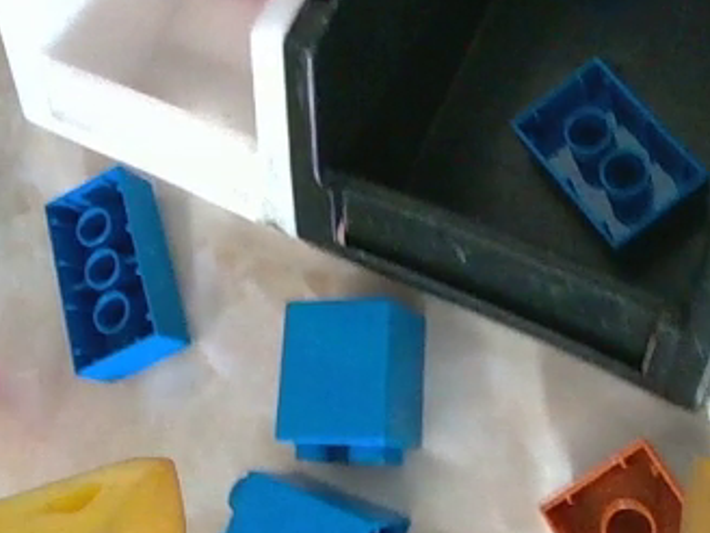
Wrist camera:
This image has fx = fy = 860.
If detections are sorted by top-left-origin y in ascending order, which comes first, the orange brick near (613, 518) or the blue brick near (117, 284)? the blue brick
For a vector drawn from the blue brick near (117, 284) to the orange brick near (613, 518) in image coordinates, does its horizontal component point right or left? right
Rotate this picture by 180°. Which side is the blue brick near (117, 284) on relative to the orange brick near (613, 518), left or right? right
